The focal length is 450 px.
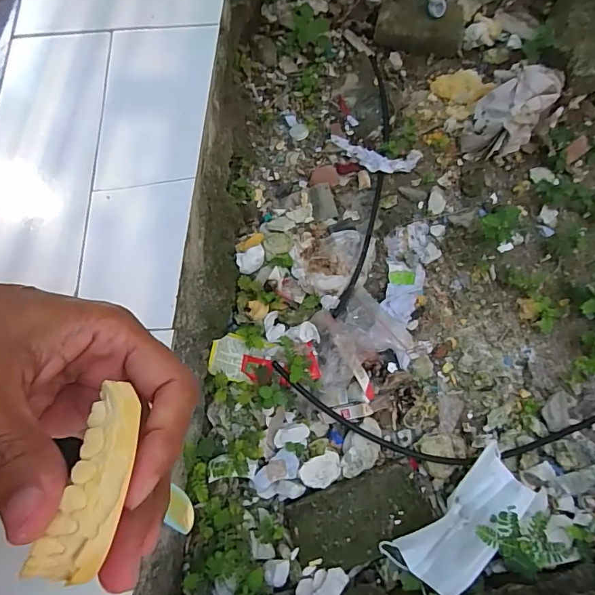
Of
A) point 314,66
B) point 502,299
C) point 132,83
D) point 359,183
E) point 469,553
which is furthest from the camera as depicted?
point 314,66

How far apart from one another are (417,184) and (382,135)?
4.01 inches

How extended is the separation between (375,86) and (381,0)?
18.1 cm

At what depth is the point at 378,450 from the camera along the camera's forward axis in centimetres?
54.5

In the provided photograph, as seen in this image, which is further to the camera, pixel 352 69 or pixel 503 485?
pixel 352 69

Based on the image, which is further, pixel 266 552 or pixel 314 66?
pixel 314 66

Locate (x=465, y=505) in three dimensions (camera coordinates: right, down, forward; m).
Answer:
(0.198, 0.243, 0.521)

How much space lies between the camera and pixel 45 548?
0.128 m

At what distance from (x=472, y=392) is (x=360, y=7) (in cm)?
70.8

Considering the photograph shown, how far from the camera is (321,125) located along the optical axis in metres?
0.736

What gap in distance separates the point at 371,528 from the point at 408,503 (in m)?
0.050

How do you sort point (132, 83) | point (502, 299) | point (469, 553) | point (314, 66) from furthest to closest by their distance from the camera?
point (314, 66) > point (502, 299) > point (132, 83) > point (469, 553)

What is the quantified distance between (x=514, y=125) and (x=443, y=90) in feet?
0.520

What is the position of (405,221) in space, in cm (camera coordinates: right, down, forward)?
(16.8, -11.8, 68.9)

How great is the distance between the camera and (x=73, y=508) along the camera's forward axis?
0.131 m

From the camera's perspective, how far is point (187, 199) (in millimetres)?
502

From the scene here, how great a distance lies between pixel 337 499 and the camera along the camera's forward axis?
50.1 cm

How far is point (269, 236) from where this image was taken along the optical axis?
0.663 m

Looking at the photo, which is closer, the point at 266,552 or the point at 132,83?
the point at 266,552

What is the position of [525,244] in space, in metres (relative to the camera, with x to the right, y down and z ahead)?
(0.344, -0.079, 0.665)

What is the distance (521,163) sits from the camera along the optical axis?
0.716m

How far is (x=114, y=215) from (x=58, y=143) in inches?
6.95

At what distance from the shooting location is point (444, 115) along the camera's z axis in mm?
733
